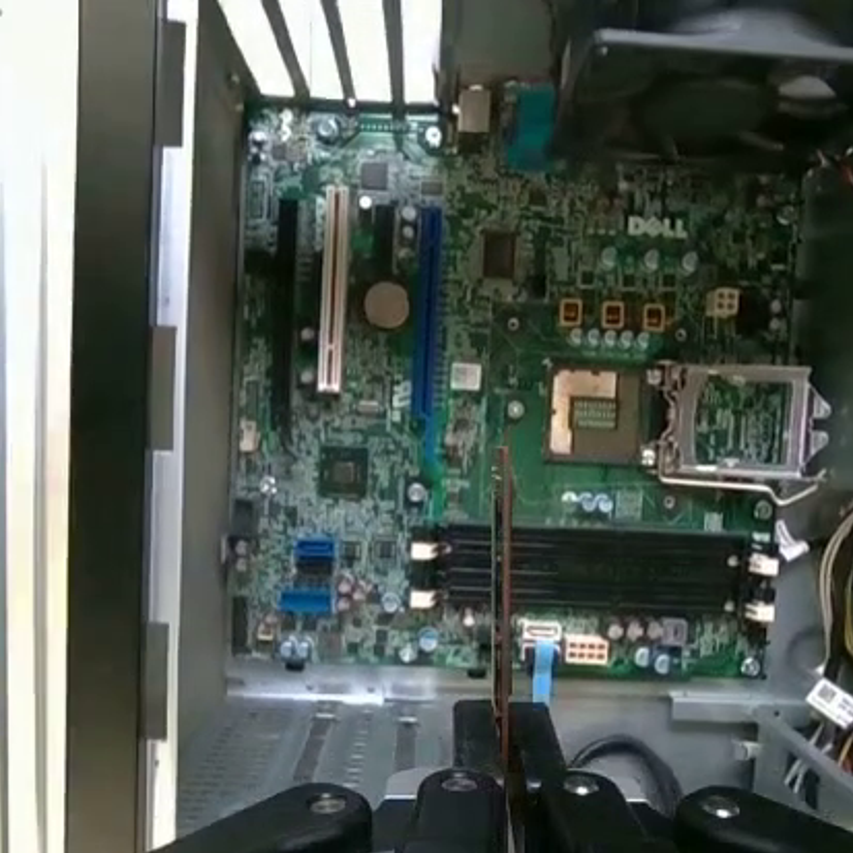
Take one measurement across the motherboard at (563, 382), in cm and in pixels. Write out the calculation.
True span ≈ 24.3 cm
Edges: (239, 372), (801, 390)
Span in the image = √((801 − 239)² + (390 − 372)²) = 562 px
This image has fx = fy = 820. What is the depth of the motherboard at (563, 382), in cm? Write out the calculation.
Depth = focal length × true span / span in the image = 820 × 24.3 / 562 = 35.5 cm
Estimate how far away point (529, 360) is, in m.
0.36
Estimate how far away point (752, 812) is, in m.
0.11
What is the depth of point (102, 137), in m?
0.20
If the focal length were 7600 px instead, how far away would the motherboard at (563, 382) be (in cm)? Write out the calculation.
Depth = focal length × true span / span in the image = 7600 × 24.3 / 562 = 328.6 cm
